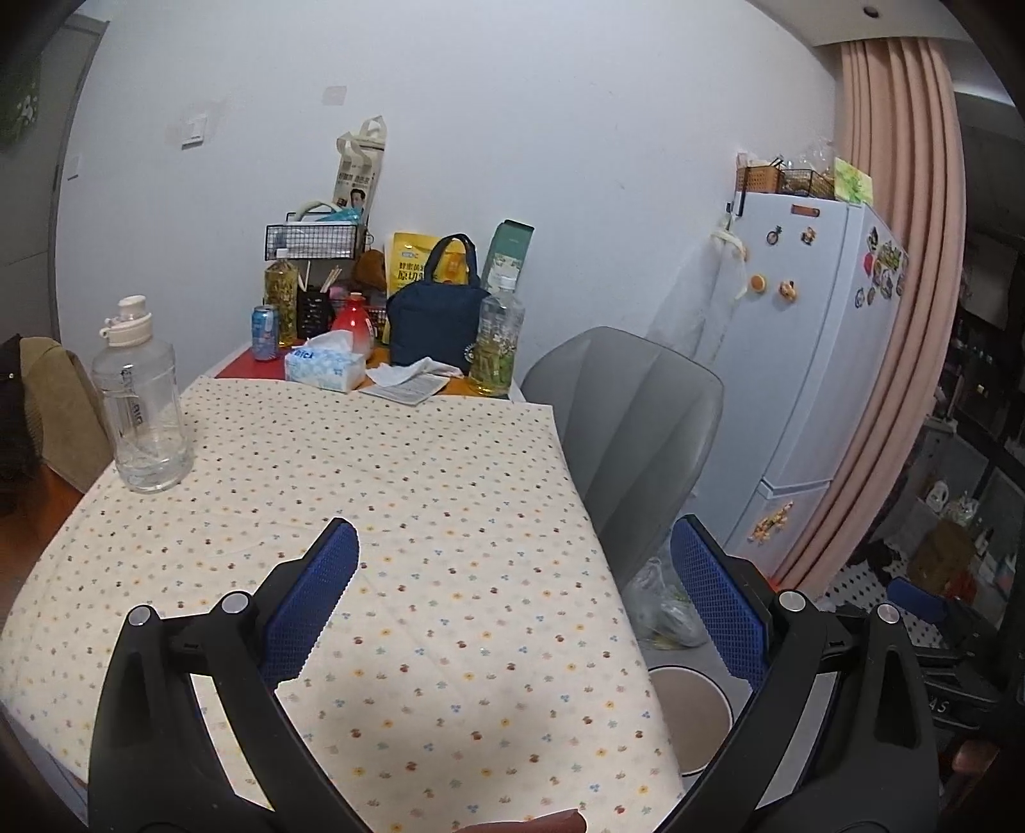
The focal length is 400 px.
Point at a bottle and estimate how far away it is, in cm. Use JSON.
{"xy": [500, 311], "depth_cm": 72.2}
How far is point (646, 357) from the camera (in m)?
0.845
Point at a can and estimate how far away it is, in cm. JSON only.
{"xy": [264, 316], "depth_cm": 68.6}
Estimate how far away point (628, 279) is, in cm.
117.5
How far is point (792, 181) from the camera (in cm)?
82.8
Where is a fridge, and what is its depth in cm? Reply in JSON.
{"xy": [795, 351], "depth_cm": 88.7}
